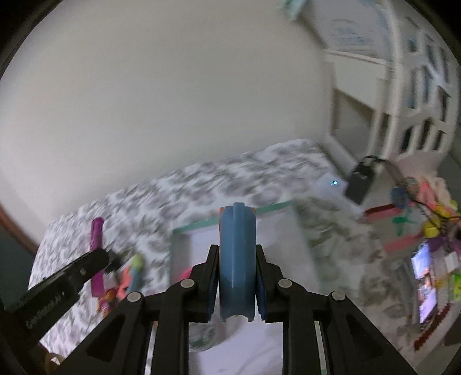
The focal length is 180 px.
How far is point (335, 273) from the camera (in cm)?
23.8
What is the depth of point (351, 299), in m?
0.202
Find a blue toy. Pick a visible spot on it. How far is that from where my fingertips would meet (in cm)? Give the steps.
Where the fingertips would meet: pixel (235, 252), depth ≈ 12.9 cm
Blue toy: pixel (237, 260), depth ≈ 8.7 cm
Forward = object depth - fingertip depth = 8.7 - 12.9 = -4.2 cm
Right of the fingertips ≈ 0.1 cm
Down from the fingertips ≈ -0.8 cm
Total distance = sqrt(forward^2 + right^2 + down^2) = sqrt((-4.2)^2 + 0.1^2 + (-0.8)^2) = 4.3 cm
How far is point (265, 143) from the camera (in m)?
0.496
